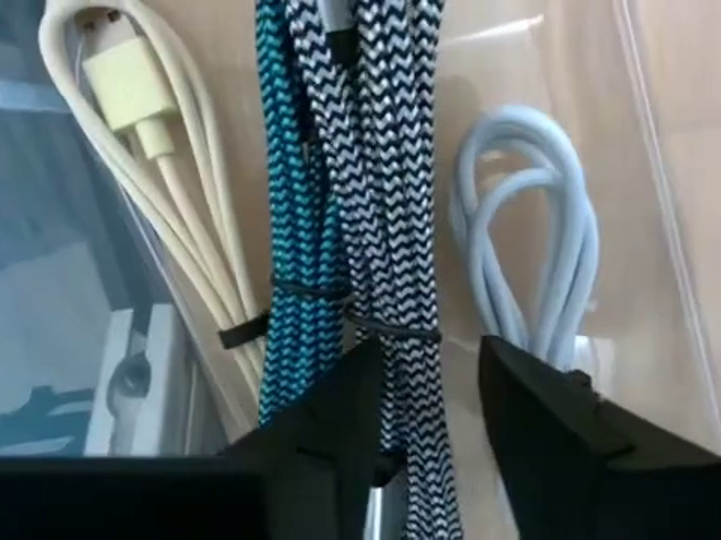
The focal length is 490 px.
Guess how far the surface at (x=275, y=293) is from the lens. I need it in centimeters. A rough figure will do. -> 10 cm
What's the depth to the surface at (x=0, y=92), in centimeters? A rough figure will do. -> 11 cm
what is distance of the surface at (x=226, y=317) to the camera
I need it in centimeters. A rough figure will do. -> 11 cm
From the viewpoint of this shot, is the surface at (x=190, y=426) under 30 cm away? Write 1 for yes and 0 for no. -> 1
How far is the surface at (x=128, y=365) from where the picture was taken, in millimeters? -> 121 mm
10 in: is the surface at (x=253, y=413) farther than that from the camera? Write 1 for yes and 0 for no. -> 0
